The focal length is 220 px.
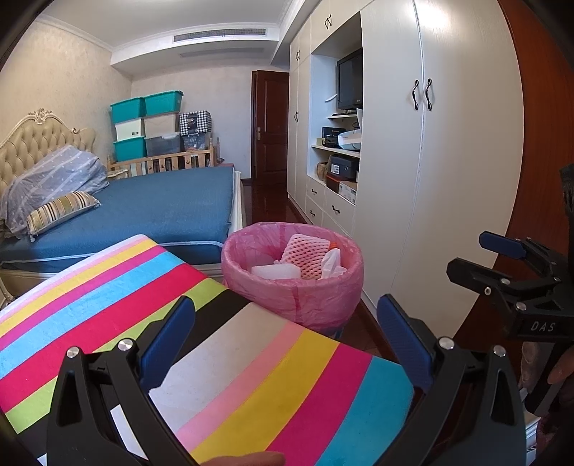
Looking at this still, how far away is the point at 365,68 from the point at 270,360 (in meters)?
1.329

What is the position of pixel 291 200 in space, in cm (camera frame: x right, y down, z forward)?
(7.0, -46.4, 290.3)

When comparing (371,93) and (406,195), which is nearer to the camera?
(406,195)

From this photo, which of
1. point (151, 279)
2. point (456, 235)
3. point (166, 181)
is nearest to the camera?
point (151, 279)

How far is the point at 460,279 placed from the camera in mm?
120

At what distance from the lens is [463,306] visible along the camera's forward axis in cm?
52.4

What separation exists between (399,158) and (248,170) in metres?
3.591

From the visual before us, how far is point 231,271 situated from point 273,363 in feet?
0.492

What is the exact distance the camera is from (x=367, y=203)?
111.3 cm

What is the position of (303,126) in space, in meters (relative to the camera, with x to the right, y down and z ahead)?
(0.177, -1.146, 2.125)

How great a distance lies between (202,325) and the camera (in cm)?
24.6

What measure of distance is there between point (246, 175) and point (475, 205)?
399.9 cm

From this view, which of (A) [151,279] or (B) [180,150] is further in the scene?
(B) [180,150]

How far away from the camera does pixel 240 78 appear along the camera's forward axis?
10.631 ft

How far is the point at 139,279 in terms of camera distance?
308 mm

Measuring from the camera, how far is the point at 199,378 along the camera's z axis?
17.8 cm

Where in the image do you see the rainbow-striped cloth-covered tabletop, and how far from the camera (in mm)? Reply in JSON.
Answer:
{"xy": [251, 366], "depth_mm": 201}

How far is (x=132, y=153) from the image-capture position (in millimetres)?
2655
